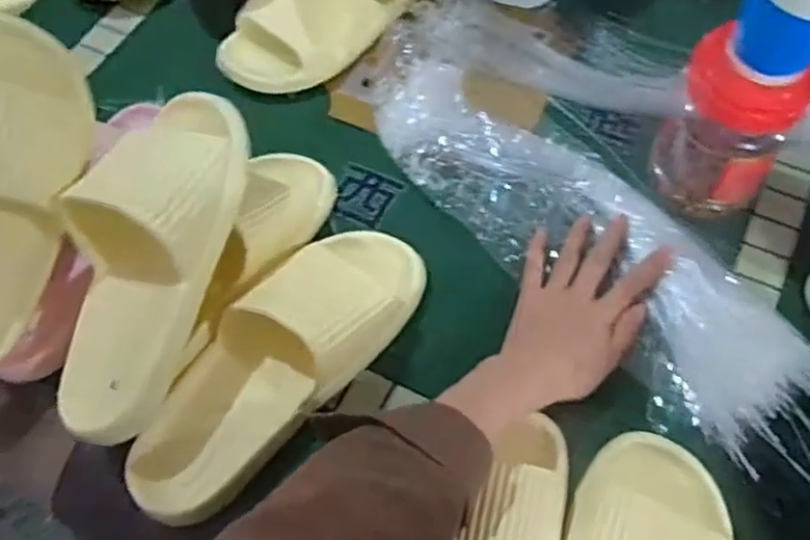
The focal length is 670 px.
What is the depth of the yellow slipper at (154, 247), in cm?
47.3
